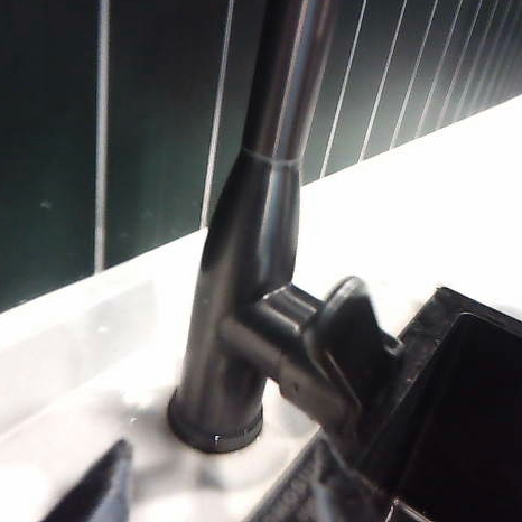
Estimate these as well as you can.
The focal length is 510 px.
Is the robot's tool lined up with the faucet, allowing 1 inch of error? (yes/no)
no

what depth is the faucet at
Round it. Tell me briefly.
Estimated at 8 inches.

